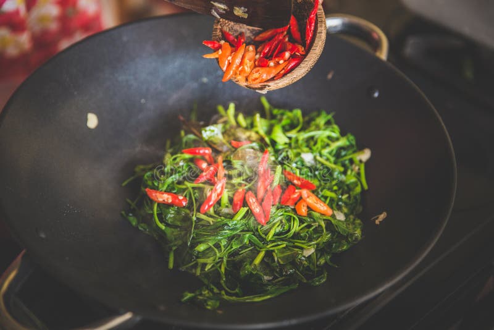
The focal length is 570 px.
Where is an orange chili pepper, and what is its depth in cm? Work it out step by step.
Position in the image: (264, 73)
Opposite edges: (247, 80), (288, 62)
Span in the image = √((288 - 247)² + (80 - 62)²) = 45 px
True span ≈ 3.4 cm
Depth = focal length × true span / span in the image = 570 × 3.4 / 45 = 43.1 cm
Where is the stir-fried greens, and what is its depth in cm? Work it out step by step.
Position in the image: (246, 203)
Opposite edges: (133, 225), (363, 173)
Span in the image = √((363 - 133)² + (225 - 173)²) = 236 px
True span ≈ 19.6 cm
Depth = focal length × true span / span in the image = 570 × 19.6 / 236 = 47.3 cm
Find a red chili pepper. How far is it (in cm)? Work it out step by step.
Position in the image: (167, 198)
Opposite edges: (146, 192), (186, 203)
Span in the image = √((186 - 146)² + (203 - 192)²) = 41 px
True span ≈ 3.5 cm
Depth = focal length × true span / span in the image = 570 × 3.5 / 41 = 48.7 cm
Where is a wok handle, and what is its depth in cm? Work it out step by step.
Position in the image: (359, 31)
Opposite edges: (326, 15), (388, 47)
Span in the image = √((388 - 326)² + (47 - 15)²) = 70 px
True span ≈ 6.5 cm
Depth = focal length × true span / span in the image = 570 × 6.5 / 70 = 52.9 cm
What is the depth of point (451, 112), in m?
0.57
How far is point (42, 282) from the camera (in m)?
0.45
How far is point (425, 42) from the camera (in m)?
0.63
